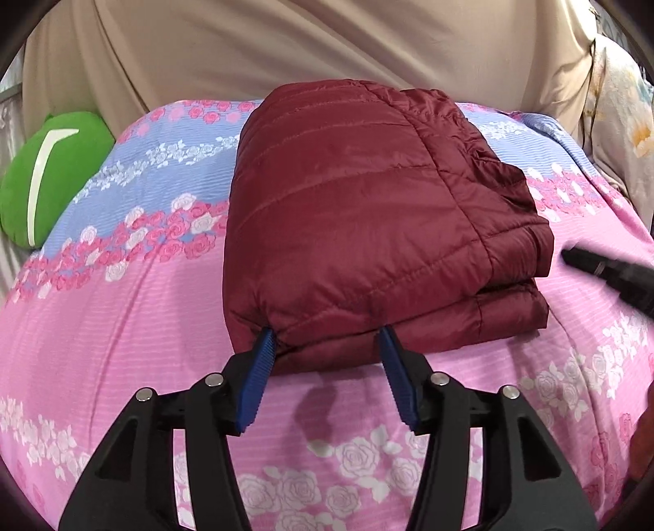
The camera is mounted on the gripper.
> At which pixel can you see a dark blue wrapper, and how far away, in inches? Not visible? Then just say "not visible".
not visible
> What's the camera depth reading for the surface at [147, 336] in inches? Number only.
6.5
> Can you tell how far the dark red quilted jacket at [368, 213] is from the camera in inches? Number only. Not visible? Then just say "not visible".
4.8
